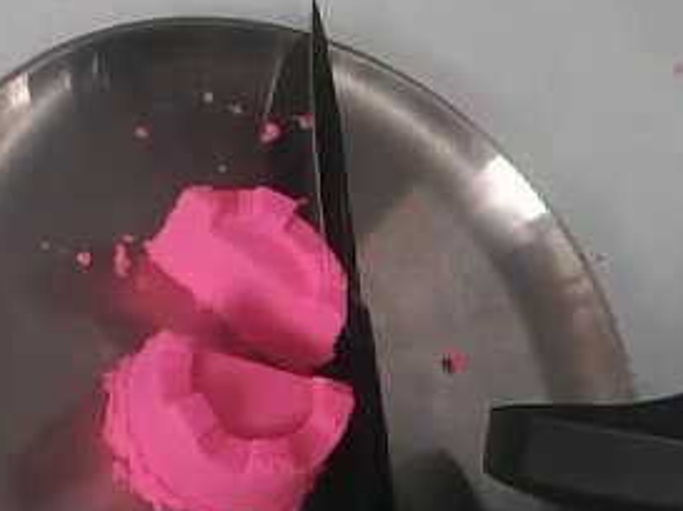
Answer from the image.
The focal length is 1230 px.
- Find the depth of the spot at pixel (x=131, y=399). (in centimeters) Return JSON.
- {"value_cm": 35.9}
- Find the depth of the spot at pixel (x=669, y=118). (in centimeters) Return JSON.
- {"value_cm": 54.6}
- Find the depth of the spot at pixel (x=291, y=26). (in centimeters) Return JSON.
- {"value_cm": 48.2}
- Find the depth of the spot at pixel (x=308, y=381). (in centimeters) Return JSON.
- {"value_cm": 37.3}
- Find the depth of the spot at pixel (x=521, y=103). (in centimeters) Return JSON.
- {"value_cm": 51.4}
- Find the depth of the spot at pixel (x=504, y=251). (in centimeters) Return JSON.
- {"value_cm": 46.5}
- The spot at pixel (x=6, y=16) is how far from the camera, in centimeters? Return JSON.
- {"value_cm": 42.7}
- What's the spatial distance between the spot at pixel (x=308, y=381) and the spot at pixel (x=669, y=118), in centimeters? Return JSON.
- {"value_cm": 24.6}
